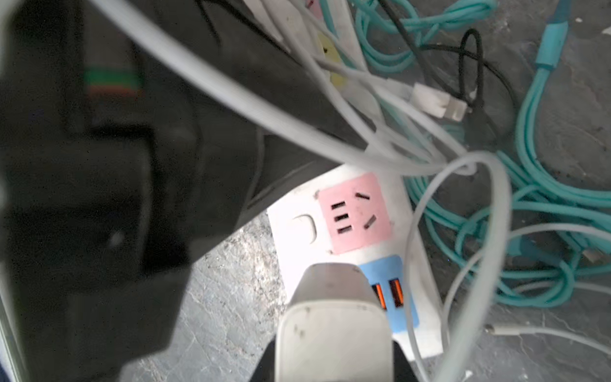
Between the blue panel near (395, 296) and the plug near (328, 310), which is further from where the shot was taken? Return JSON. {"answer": "blue panel"}
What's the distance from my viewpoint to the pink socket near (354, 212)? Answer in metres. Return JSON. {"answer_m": 0.171}
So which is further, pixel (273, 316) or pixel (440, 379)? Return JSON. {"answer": "pixel (273, 316)"}
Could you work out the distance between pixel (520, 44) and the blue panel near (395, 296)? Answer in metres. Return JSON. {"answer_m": 0.154}
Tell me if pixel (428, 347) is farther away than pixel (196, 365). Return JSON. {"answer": false}
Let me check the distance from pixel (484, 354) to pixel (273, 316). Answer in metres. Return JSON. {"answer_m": 0.126}
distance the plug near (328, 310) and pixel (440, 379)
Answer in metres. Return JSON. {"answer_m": 0.025}
